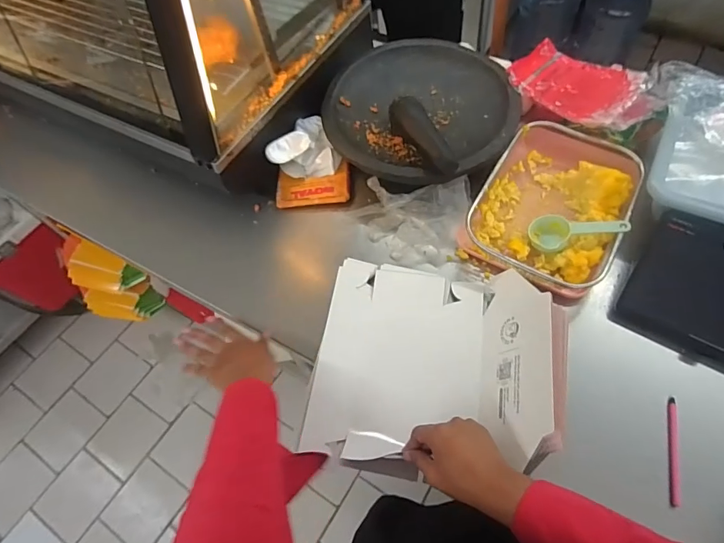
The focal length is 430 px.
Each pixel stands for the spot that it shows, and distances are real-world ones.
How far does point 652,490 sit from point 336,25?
0.902m

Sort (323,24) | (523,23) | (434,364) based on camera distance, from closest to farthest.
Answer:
1. (434,364)
2. (323,24)
3. (523,23)

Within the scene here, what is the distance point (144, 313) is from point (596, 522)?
129.1 centimetres

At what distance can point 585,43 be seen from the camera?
1.743m

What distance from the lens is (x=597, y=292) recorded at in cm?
61.5

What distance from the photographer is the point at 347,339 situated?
24.64 inches

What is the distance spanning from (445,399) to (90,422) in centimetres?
130.4

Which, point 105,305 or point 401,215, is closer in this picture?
point 401,215

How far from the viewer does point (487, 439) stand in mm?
460

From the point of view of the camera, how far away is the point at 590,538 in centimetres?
35.7

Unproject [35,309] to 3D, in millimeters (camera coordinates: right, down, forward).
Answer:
(-997, 117, 1404)

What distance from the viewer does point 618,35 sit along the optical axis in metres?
1.655

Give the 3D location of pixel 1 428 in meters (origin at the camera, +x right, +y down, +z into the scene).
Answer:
(-1.112, 0.485, 1.424)

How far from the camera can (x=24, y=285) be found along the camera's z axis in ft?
4.363

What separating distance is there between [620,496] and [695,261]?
354 mm

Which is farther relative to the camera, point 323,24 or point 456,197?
point 323,24

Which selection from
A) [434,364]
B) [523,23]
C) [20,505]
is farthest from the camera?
[523,23]

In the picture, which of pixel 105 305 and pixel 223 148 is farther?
pixel 105 305

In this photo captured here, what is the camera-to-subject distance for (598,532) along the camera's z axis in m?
0.358

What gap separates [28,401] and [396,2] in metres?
1.641

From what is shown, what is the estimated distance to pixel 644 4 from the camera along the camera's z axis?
5.179 feet

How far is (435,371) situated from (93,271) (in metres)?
1.090

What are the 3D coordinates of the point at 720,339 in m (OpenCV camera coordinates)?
(0.484, 0.092, 0.551)
